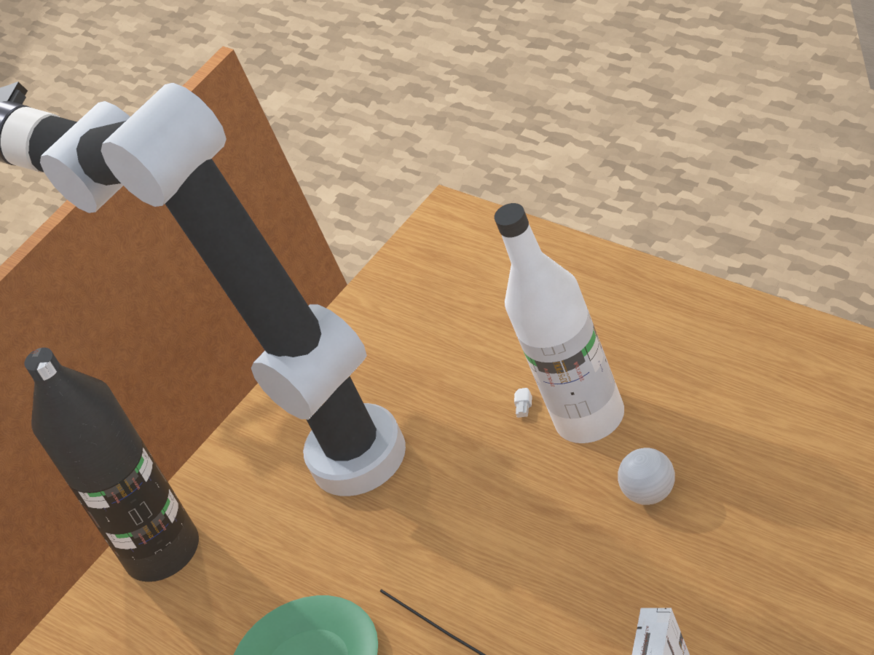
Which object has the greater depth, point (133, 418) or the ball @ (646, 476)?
point (133, 418)
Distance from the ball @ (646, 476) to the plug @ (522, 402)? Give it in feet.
0.7
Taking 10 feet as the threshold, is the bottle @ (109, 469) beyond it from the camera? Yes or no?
No.
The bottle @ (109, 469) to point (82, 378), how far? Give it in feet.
0.3
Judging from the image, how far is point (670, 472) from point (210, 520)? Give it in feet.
1.7
